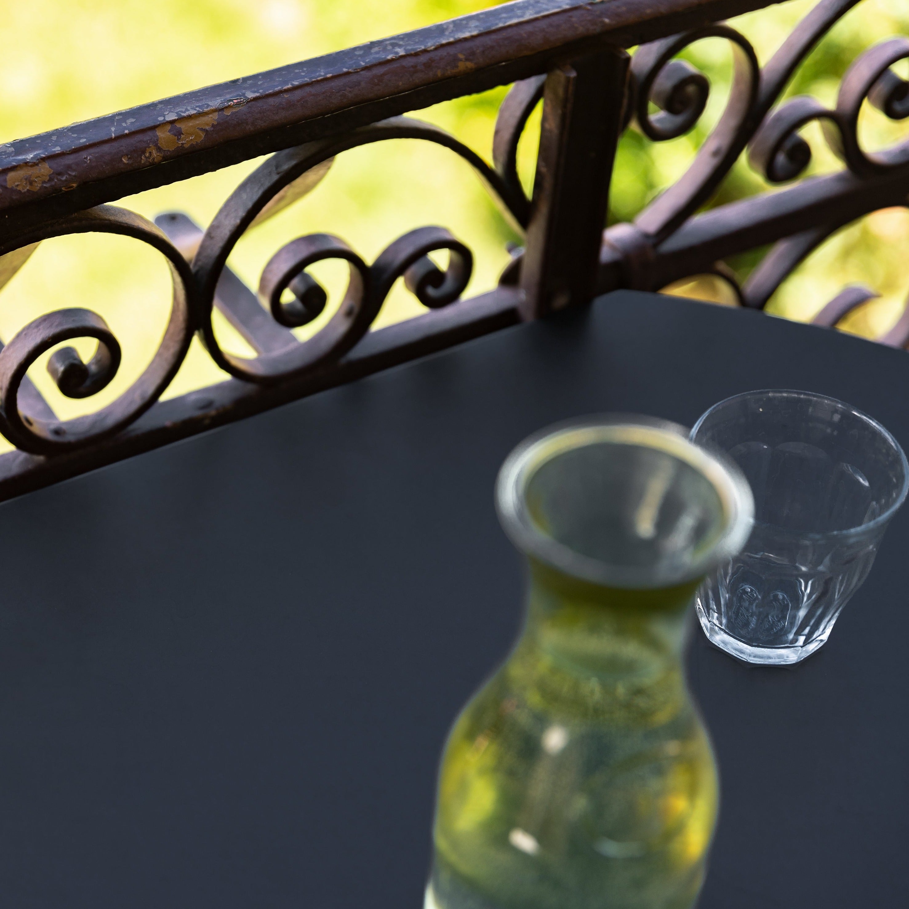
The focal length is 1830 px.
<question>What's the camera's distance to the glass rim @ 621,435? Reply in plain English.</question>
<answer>The glass rim @ 621,435 sits 57.4 cm from the camera.</answer>
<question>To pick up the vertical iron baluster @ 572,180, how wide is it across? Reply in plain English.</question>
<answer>To grasp the vertical iron baluster @ 572,180, the gripper must open about 3.6 cm.</answer>
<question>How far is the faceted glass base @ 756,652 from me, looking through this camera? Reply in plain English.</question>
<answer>The faceted glass base @ 756,652 sits 77.2 cm from the camera.</answer>
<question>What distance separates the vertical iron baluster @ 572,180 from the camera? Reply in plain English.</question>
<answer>Along the camera's viewing axis, the vertical iron baluster @ 572,180 is 91.5 cm out.</answer>
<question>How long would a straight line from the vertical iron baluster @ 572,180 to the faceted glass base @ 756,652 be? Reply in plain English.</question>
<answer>Measured in 3D, the distance from the vertical iron baluster @ 572,180 to the faceted glass base @ 756,652 is 27.2 cm.</answer>
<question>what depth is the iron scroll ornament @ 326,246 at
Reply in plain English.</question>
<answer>The estimated depth of the iron scroll ornament @ 326,246 from the camera is 87.2 cm.</answer>
